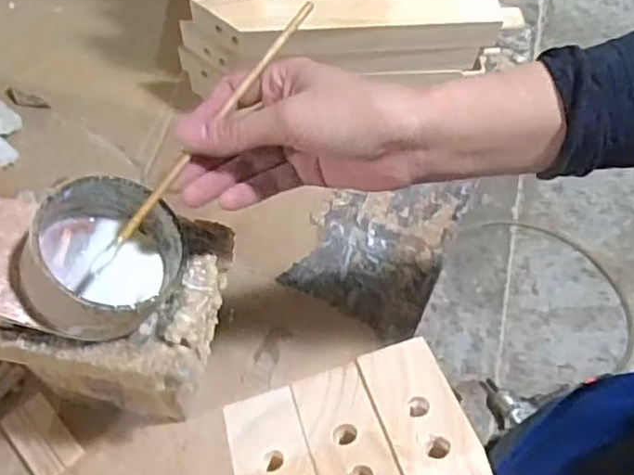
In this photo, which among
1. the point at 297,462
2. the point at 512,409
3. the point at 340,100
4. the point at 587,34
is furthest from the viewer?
the point at 587,34

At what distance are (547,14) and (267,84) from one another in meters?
1.830

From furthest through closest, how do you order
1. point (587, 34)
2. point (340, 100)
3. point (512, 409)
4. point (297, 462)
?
point (587, 34) > point (512, 409) > point (340, 100) > point (297, 462)

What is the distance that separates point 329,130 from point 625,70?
14.7 centimetres

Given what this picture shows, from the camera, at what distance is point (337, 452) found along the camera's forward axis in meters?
0.254

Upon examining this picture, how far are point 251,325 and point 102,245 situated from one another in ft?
0.626

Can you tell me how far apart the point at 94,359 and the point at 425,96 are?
23.3cm

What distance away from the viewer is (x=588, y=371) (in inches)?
55.83

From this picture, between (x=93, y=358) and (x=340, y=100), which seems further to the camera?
(x=93, y=358)

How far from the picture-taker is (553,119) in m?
0.329

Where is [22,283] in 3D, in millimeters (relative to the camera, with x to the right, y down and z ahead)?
(-163, 25, 363)

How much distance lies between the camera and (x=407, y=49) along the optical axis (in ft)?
1.979

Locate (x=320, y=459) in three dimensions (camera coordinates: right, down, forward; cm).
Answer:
(0.1, 8.4, 25.3)

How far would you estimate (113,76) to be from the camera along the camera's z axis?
2.299ft

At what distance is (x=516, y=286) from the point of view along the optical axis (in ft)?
4.973

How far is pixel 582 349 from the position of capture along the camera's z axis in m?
1.447

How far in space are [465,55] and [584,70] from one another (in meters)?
0.308

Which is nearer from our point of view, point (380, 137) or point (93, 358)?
point (380, 137)

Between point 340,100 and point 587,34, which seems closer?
point 340,100

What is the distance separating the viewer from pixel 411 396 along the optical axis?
267 mm

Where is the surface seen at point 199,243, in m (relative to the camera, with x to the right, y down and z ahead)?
(-0.077, 0.004, 0.433)

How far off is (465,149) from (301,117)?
0.278ft

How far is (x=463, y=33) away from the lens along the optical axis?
59.2 cm
